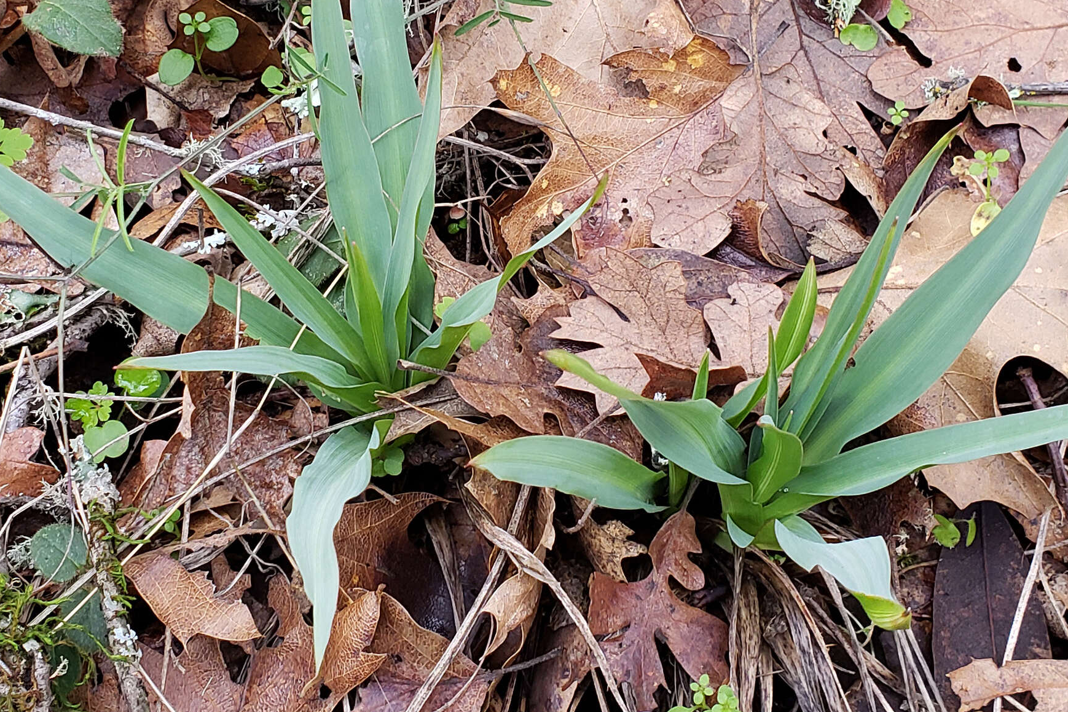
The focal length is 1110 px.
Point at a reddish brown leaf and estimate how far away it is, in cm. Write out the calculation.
Pixel: (657, 617)
Edges: (647, 711), (675, 514)
Size in pixels = sqrt((675 - 647)^2 + (711 - 514)^2) = 199 px
Actual size ≈ 5.9 cm
Distance = focal length * actual size / size in pixels = 1110 * 5.9 / 199 = 32.9 cm
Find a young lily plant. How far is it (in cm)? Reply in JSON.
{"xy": [839, 393], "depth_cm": 31.0}
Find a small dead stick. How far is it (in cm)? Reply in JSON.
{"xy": [1055, 458], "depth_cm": 36.4}
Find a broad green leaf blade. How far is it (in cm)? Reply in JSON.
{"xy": [950, 296], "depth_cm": 29.1}
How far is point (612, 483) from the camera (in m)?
0.309
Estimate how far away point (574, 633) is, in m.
0.335
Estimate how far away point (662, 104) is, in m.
0.407
